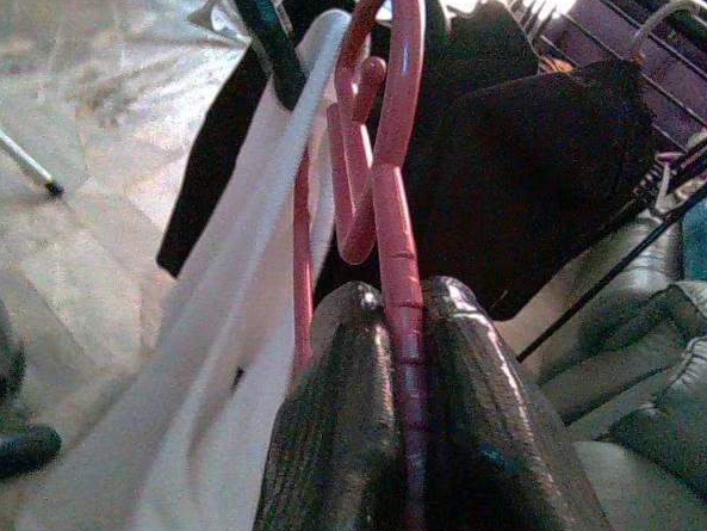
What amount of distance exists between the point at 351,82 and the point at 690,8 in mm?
423

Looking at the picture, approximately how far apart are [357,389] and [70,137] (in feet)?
3.912

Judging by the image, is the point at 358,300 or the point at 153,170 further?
the point at 153,170

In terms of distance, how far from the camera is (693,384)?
595 millimetres

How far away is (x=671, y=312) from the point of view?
0.817 m

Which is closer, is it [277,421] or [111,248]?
[277,421]

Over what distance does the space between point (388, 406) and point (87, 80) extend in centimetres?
138.8

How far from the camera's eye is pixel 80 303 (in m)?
0.844

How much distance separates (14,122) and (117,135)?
192 mm

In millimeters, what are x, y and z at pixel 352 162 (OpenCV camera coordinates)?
(0, -28, 133)

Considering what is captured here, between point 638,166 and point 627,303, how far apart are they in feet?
1.772

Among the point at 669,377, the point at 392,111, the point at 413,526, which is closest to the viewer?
the point at 413,526

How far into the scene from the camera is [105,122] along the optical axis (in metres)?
1.117

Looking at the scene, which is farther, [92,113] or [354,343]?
[92,113]

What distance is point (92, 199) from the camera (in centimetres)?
96.7

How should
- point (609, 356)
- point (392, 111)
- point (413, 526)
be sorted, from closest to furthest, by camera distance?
1. point (413, 526)
2. point (392, 111)
3. point (609, 356)

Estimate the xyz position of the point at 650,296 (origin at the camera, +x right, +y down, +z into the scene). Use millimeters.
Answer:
(559, 58, 890)

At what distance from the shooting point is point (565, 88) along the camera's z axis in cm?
44.7

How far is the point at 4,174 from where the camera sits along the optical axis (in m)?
0.924

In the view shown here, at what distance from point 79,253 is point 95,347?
0.193 meters

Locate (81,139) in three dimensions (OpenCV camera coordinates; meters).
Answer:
(-0.596, -0.277, 1.053)

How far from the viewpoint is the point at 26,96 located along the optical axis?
1065mm

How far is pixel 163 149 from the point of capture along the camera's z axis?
1.139 meters
